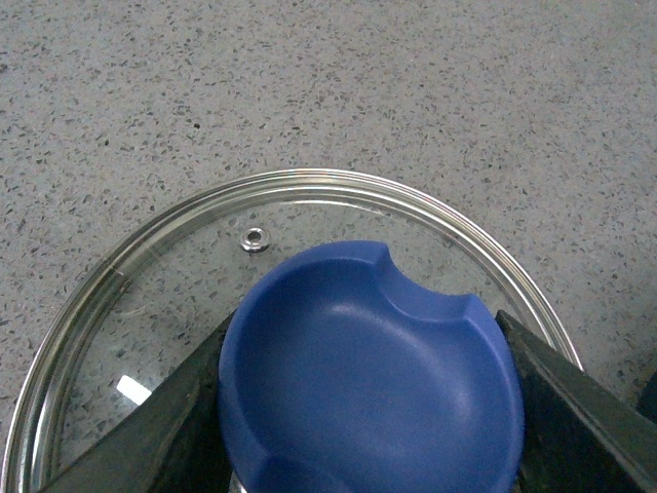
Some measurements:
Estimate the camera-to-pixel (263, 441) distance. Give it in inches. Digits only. 3
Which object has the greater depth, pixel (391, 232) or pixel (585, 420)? pixel (391, 232)
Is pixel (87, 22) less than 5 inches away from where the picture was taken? No.
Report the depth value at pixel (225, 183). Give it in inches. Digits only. 6
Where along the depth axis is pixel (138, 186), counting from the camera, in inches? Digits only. 6
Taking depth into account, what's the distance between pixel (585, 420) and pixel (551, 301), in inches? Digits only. 4
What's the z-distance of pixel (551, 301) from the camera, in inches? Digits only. 6
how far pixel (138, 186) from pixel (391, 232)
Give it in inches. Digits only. 4
